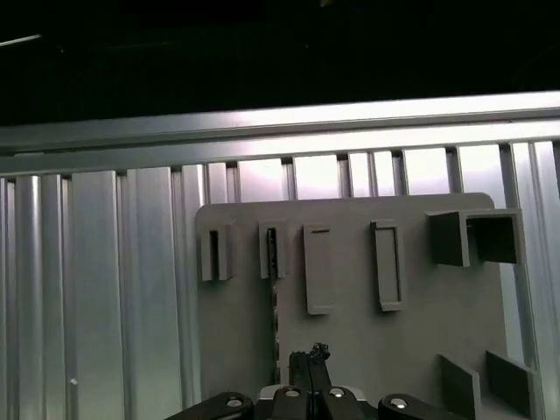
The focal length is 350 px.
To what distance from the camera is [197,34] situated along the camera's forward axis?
3.348ft

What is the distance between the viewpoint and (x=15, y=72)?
1.00 meters

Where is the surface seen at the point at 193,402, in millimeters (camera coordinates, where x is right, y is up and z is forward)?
(-58, -129, 235)

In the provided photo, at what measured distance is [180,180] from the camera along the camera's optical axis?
0.802 feet

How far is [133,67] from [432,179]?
3.341ft

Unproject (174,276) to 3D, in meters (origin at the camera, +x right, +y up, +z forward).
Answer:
(-0.072, -0.042, 0.238)

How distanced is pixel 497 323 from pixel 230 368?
7.22 inches

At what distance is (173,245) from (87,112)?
982 millimetres

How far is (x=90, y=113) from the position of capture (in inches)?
40.35

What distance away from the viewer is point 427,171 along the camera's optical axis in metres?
0.25

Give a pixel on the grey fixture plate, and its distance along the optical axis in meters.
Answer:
(350, 332), 0.233 meters

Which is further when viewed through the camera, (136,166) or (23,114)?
(23,114)

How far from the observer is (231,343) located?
23.2 centimetres

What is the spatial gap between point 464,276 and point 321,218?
0.347ft

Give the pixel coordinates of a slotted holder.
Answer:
(274, 248)

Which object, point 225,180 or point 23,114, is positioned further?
point 23,114

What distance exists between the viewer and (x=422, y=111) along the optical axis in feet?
0.81

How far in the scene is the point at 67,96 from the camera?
101.7 cm
